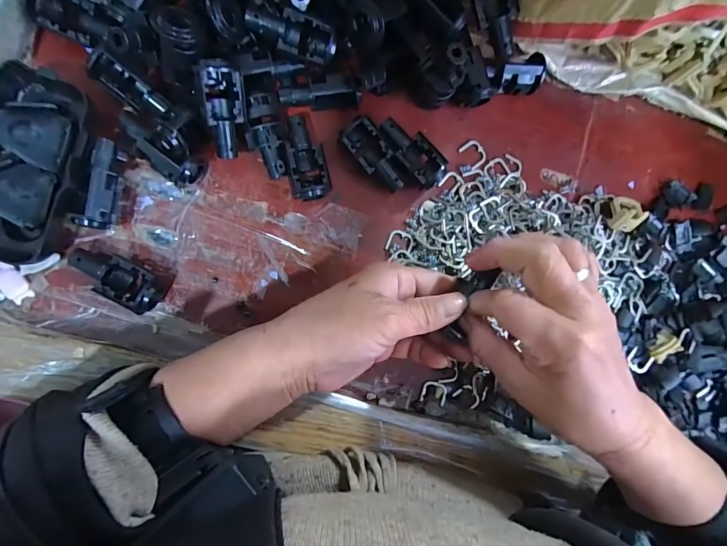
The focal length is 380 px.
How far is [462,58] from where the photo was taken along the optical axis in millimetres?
223

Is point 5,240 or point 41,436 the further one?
point 5,240

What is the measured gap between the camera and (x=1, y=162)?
215 mm

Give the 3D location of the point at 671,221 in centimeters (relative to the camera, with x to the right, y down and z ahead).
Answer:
(24.7, -4.1, 30.4)

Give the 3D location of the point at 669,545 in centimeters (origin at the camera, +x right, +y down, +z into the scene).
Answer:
(16.2, 14.4, 20.1)

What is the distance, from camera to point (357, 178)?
0.272 meters

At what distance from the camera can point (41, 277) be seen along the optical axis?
0.237 metres

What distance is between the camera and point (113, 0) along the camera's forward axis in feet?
0.724

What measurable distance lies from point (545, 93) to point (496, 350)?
0.209 metres

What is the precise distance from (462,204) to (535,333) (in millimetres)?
121

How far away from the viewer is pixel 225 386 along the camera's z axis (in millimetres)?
186

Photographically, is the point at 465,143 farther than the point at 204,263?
Yes

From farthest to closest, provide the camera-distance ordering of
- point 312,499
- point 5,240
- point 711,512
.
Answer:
1. point 5,240
2. point 711,512
3. point 312,499

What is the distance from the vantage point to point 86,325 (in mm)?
239

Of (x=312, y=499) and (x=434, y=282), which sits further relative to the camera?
(x=434, y=282)

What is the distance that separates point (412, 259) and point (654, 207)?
0.199 m

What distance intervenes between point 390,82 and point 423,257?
12.5 cm

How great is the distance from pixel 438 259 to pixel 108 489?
0.719 ft

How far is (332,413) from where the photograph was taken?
0.252m

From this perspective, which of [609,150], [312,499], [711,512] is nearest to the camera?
[312,499]

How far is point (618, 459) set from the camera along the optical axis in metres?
0.193

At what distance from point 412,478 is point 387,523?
0.295 ft

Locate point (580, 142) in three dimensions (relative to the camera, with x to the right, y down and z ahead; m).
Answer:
(0.169, -0.101, 0.295)
